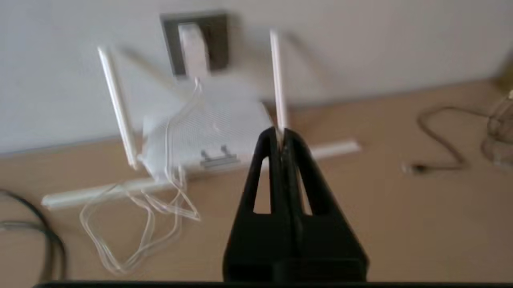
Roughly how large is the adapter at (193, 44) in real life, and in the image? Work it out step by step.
Actual size ≈ 7.3 cm
Edges: (189, 24), (200, 78)
Size in pixels = √((200 − 189)² + (78 − 24)²) = 55 px
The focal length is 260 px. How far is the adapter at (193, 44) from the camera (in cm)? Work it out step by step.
Depth = focal length × actual size / size in pixels = 260 × 7.3 / 55 = 34.5 cm
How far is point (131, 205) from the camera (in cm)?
38.0
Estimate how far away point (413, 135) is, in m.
0.437
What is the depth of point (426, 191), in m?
0.361
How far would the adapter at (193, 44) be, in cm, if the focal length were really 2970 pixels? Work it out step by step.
Depth = focal length × actual size / size in pixels = 2970 × 7.3 / 55 = 394.2 cm
